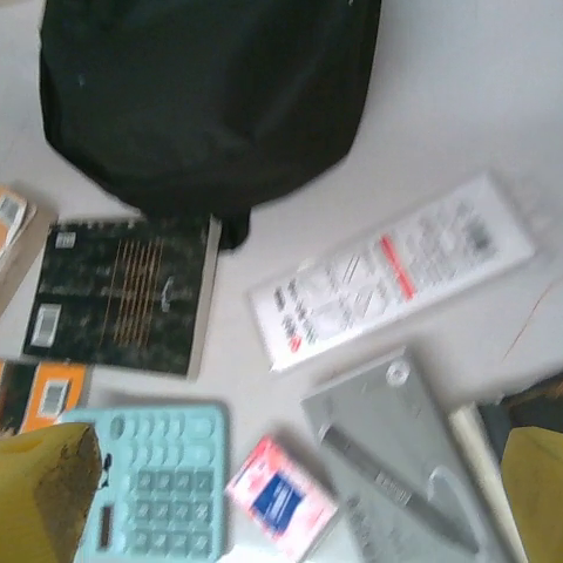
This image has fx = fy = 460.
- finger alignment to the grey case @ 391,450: 0.06 m to the right; 0.16 m down
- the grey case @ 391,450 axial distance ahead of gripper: 0.15 m
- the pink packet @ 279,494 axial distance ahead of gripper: 0.15 m
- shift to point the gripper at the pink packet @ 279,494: 0.01 m to the left; 0.21 m down
